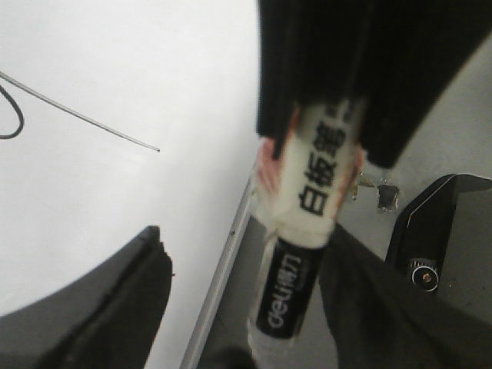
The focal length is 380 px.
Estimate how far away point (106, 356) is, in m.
0.074
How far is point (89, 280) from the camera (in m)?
0.086
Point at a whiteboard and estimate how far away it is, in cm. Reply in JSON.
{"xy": [163, 71], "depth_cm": 31.4}
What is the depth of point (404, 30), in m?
0.062
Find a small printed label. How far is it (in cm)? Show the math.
Location: (294, 265)
Endpoints: (265, 284), (310, 295)
Span in pixels = √((310 − 265)² + (295 − 284)²) = 46 px
Actual span ≈ 1.2 cm
Depth = focal length × actual span ÷ span in pixels = 380 × 1.2 ÷ 46 = 9.9 cm
